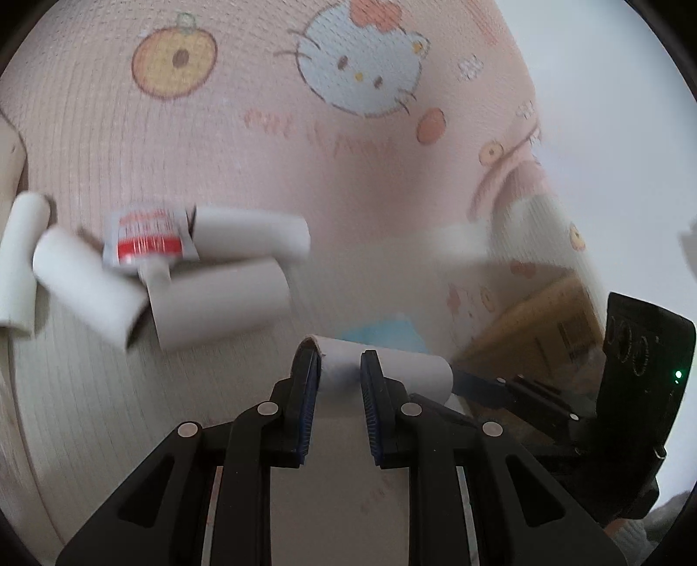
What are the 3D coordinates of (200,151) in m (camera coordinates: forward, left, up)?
(0.181, 0.121, 0.117)

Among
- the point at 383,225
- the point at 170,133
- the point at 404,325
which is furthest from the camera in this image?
the point at 383,225

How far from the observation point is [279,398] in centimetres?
8.1

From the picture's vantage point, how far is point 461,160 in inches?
17.12

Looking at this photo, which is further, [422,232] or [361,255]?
[422,232]

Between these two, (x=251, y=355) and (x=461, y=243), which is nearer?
(x=251, y=355)

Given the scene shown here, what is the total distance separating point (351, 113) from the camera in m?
0.260

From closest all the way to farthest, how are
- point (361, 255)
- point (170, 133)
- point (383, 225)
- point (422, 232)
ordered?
point (170, 133), point (361, 255), point (383, 225), point (422, 232)

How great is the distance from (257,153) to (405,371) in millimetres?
224

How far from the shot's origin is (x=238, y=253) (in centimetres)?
20.1

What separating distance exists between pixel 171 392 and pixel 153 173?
17.1 cm

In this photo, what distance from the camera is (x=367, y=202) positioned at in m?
0.357

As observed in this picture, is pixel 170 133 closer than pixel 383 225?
Yes

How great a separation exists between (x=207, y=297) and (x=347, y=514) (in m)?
0.202

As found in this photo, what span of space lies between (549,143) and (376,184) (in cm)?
54.6

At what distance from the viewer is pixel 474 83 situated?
30.3 centimetres

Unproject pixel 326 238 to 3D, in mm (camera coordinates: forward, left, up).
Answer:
(308, 20, 60)

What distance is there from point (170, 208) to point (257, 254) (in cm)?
8.8

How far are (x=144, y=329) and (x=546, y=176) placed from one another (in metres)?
0.714

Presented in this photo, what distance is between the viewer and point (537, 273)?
0.457m

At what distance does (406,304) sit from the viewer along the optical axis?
0.330 m

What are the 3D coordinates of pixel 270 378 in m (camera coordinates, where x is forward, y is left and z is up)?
(0.194, 0.057, -0.069)

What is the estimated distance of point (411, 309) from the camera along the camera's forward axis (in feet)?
1.094
